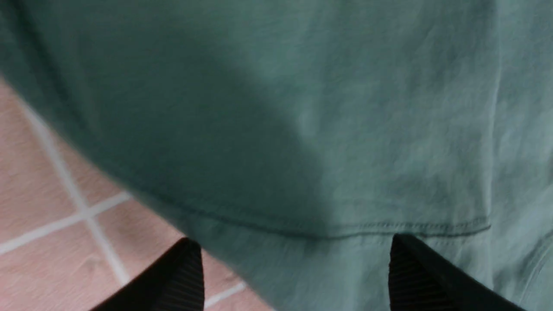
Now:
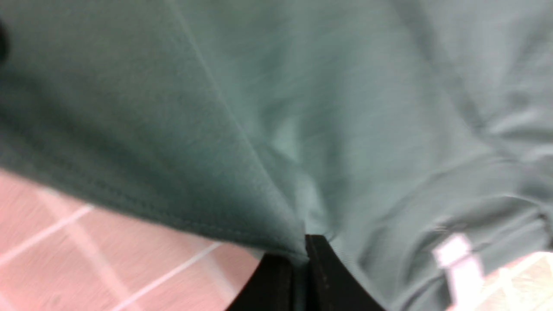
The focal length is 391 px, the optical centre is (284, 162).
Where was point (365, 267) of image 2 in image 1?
[517, 274]
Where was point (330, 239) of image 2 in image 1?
[489, 235]
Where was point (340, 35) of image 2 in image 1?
out of view
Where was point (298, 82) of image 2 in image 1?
[509, 33]
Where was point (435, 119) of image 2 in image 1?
out of view
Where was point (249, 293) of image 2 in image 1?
on the gripper
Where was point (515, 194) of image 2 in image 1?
out of view
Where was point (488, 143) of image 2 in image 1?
out of view
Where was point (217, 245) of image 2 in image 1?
moved
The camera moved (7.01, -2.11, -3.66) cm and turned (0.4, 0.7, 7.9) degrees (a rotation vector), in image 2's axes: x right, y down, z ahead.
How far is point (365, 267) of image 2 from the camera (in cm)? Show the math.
Same point in image 1: (517, 274)
Lens distortion: small
With the camera's turn undone = (517, 274) rotated by (-0.4, -0.7, -7.9) degrees = (524, 244)
Disparity in x = 524 - 365 = 159 px
Pixels from centre = 524 - 284 = 240 px
Depth = (focal length × move right - pixels from centre × move ahead) / disparity = (391 × 7.01 - 240 × (-3.66)) / 159 = (2740.91 - (-878.4)) / 159 = 3619.31 / 159 = 22.8 cm
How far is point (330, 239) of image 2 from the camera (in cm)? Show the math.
Same point in image 1: (489, 235)
Lens distortion: small
With the camera's turn undone = (489, 235) rotated by (-0.4, -0.7, -7.9) degrees = (491, 209)
Disparity in x = 491 - 330 = 161 px
Pixels from centre = 491 - 284 = 207 px
Depth = (focal length × move right - pixels from centre × move ahead) / disparity = (391 × 7.01 - 207 × (-3.66)) / 161 = (2740.91 - (-757.62)) / 161 = 3498.53 / 161 = 21.7 cm
